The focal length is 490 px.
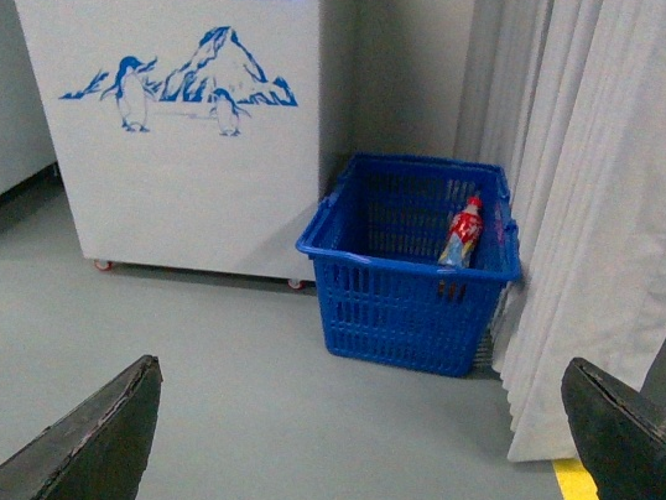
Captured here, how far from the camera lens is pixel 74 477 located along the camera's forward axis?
69 millimetres

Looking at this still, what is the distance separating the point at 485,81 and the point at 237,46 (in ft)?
1.97

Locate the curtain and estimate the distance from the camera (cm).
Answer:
(589, 147), 50.5 cm

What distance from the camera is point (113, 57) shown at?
783 mm

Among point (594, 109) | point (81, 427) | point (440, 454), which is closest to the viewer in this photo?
point (81, 427)

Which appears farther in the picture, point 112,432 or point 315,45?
point 315,45

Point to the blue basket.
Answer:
[404, 272]

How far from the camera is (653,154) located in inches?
17.69

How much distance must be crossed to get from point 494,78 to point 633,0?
0.57 metres

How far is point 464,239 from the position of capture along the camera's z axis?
0.89m

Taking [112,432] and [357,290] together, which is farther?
[357,290]

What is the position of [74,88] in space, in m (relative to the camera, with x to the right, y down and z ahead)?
(-0.434, -0.272, 0.818)

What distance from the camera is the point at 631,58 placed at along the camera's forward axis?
1.435 feet

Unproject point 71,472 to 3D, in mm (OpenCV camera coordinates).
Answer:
(-38, 32, 69)

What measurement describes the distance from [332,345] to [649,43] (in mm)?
600

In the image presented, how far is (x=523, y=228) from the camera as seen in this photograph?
0.70 m

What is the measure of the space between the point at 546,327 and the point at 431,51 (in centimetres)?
84.6

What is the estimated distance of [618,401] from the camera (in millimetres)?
86

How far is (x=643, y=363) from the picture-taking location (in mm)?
549
